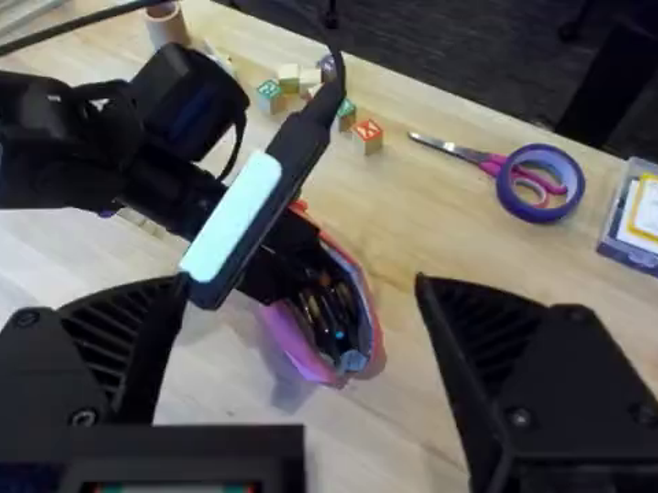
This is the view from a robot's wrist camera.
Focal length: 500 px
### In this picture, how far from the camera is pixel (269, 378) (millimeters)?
approx. 531mm

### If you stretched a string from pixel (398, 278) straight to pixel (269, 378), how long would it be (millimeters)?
approx. 186mm

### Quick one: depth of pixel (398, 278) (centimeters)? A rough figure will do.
approx. 59cm

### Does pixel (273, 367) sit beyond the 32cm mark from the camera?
yes

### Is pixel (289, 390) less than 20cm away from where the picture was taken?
no

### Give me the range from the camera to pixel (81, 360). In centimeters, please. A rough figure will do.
approx. 12cm

